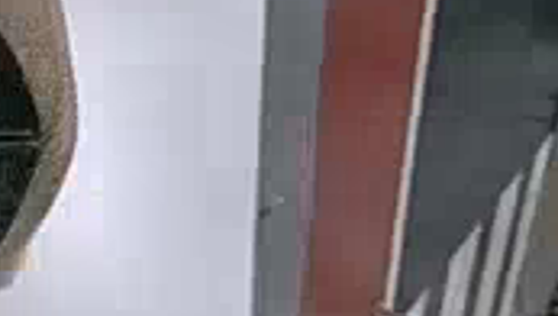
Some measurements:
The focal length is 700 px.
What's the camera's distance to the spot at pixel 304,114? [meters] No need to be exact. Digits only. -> 2.3
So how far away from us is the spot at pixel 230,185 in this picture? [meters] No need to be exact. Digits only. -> 0.5
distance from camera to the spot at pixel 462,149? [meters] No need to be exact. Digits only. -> 4.1
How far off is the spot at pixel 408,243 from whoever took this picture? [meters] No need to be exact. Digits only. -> 3.7
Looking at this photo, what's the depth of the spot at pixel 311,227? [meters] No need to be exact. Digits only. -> 2.6
